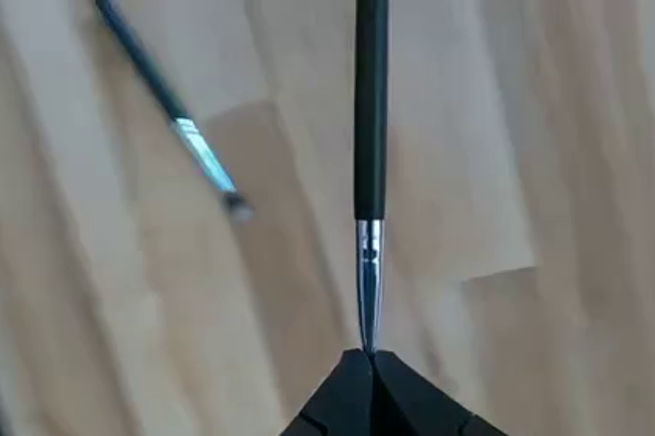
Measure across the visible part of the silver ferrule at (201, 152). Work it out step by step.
Real span ≈ 4.3 cm
Opposite edges: (178, 119), (230, 191)
Span in pixels = √((230 - 178)² + (191 - 119)²) = 89 px
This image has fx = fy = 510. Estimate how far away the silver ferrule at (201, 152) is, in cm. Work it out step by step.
Depth = focal length × real span / span in pixels = 510 × 4.3 / 89 = 24.6 cm
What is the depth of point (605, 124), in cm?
19.9
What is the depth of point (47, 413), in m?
0.298
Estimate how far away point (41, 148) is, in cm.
26.4
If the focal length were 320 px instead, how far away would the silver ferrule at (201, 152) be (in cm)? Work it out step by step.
Depth = focal length × real span / span in pixels = 320 × 4.3 / 89 = 15.5 cm
